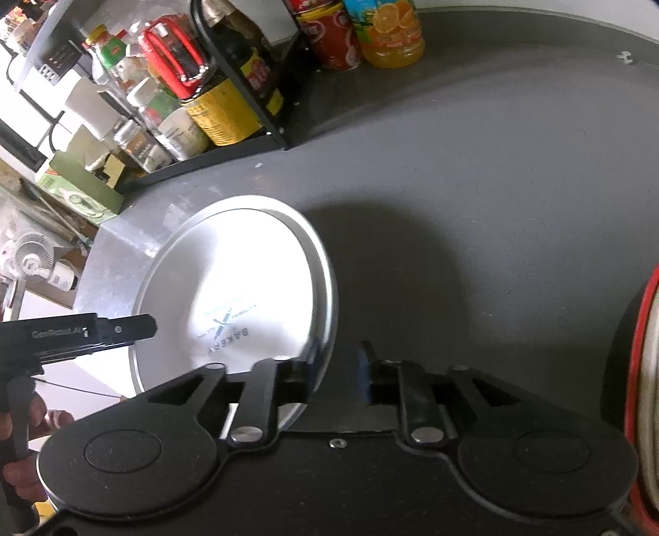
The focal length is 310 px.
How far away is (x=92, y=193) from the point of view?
1.201ft

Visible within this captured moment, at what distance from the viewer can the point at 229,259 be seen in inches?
9.37

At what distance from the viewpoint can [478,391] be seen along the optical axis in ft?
0.234

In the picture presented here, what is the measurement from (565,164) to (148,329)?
1.184 feet

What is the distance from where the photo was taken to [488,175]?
218 mm

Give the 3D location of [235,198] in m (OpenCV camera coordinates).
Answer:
(-0.081, -0.057, 0.228)

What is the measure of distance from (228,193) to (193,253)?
9.7 centimetres

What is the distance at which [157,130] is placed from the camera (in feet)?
1.029

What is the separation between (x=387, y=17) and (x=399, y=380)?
1.147 ft

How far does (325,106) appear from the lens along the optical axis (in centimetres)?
32.3

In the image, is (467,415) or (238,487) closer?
(238,487)

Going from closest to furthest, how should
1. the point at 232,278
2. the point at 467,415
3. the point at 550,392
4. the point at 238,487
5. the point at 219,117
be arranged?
the point at 238,487, the point at 467,415, the point at 550,392, the point at 232,278, the point at 219,117

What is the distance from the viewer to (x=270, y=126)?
28.0cm

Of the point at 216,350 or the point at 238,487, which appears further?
the point at 216,350

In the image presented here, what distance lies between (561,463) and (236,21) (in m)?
0.423

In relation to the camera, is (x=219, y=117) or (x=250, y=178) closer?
(x=219, y=117)

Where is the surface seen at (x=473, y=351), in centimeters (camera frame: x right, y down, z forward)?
(8.5, 5.0, 17.5)

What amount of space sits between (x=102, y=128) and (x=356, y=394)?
47.6cm

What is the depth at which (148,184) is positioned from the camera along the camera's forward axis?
1.325 ft

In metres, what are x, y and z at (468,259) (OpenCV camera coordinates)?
(0.090, -0.008, 0.199)

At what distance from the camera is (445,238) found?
0.211 metres

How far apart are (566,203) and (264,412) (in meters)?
0.245

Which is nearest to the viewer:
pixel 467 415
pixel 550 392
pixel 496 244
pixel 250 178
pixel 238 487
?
pixel 238 487
